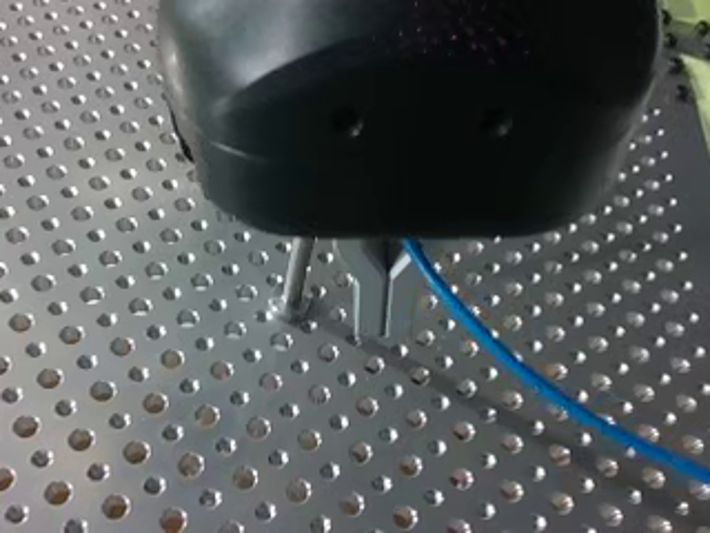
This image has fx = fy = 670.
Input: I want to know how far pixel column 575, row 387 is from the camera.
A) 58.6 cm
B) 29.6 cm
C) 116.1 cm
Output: B
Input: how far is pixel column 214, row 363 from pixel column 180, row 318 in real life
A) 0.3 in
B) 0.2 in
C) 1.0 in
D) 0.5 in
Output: C
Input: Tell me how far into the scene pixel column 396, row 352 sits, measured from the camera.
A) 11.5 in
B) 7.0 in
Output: A
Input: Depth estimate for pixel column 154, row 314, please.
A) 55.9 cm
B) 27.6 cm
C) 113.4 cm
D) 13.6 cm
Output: B
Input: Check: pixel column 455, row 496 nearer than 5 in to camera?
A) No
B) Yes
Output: A
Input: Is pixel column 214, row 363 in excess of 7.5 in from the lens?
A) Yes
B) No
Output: A
